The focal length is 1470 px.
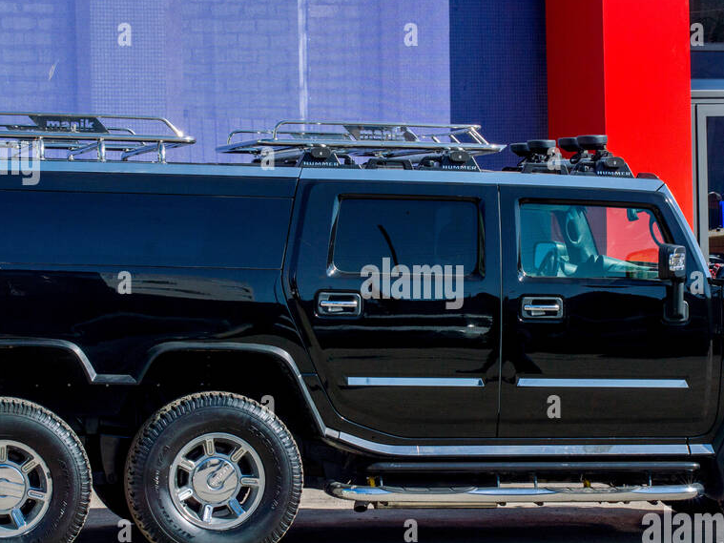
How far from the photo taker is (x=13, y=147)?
8.04 m

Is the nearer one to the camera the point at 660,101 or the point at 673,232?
the point at 673,232

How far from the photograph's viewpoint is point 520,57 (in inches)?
535

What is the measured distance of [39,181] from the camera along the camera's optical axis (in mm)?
7798

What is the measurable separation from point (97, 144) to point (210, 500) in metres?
2.07

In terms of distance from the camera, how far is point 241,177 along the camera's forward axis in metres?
7.96

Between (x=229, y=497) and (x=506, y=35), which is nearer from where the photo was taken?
(x=229, y=497)

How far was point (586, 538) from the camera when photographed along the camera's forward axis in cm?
877

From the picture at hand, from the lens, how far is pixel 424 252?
316 inches

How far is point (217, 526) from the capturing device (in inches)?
306

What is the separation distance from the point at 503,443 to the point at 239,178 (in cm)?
203

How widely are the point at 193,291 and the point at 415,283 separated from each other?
1194 millimetres

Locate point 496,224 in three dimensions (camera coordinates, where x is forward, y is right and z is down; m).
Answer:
(8.07, 0.74, -0.26)

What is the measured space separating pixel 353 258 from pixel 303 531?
2112 mm

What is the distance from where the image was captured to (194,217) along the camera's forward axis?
25.9 feet

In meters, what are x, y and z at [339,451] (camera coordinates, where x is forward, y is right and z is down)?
(8.09, -0.13, 1.00)

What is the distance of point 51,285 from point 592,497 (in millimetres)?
3069

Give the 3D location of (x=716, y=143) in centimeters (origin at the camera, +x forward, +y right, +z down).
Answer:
(1389, 338, -122)

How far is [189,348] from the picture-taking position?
7.71 m

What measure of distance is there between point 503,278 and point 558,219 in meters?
0.50

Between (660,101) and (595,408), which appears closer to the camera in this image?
(595,408)
